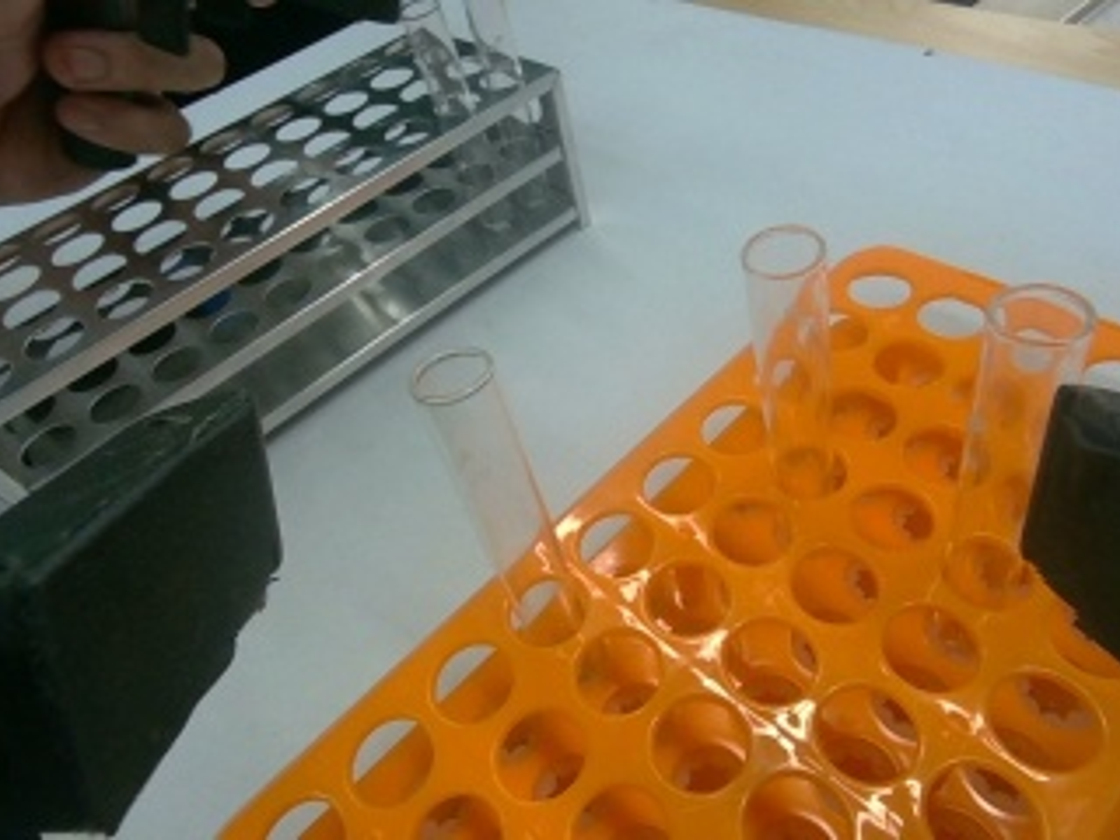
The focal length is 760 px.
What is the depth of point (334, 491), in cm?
27.1
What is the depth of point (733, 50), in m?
0.442
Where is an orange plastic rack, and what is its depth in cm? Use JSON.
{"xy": [768, 680], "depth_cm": 15.6}
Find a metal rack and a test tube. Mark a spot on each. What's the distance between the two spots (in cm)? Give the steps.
Metal rack: at (127, 285), depth ≈ 25.0 cm
Test tube: at (782, 257), depth ≈ 14.0 cm
Offset across the image ≈ 18.9 cm
Depth offset = 25.0 - 14.0 = 11.0 cm
Straight-line distance = sqrt(offset across the image^2 + depth offset^2) = sqrt(18.9^2 + 11.0^2) = 21.9 cm
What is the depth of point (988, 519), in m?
0.146
